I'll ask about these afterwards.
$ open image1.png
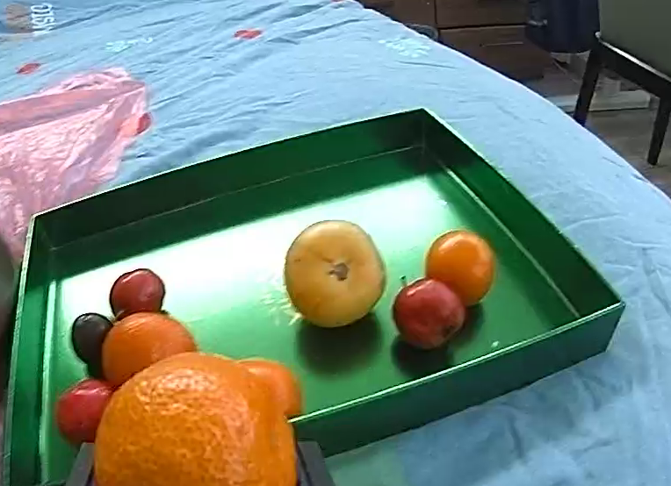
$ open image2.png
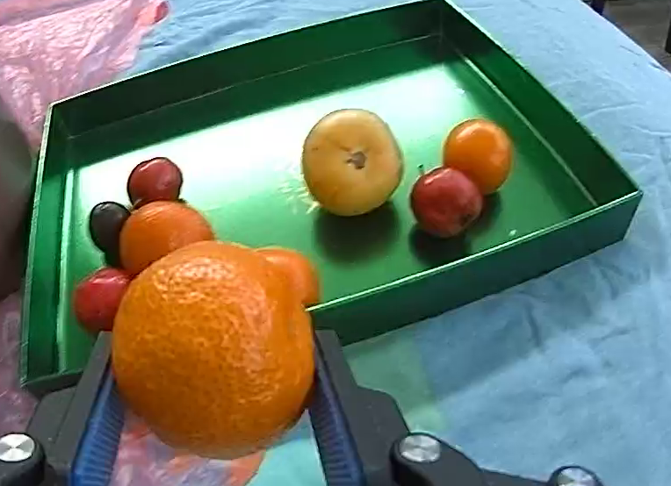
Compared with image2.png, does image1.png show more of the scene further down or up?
up

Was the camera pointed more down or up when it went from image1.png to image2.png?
down

